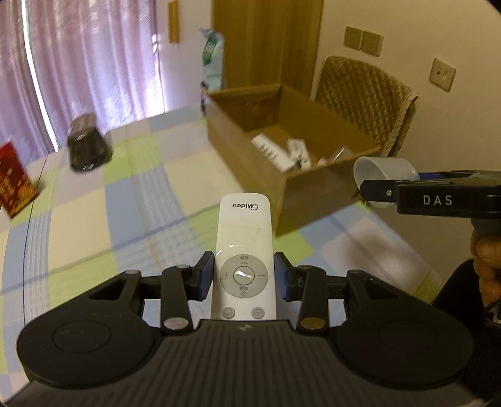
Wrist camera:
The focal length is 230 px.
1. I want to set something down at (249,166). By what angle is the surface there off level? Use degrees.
88°
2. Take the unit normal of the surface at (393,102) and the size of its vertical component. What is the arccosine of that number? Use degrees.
87°
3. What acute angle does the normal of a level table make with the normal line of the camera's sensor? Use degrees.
44°
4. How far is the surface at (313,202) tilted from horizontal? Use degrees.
90°
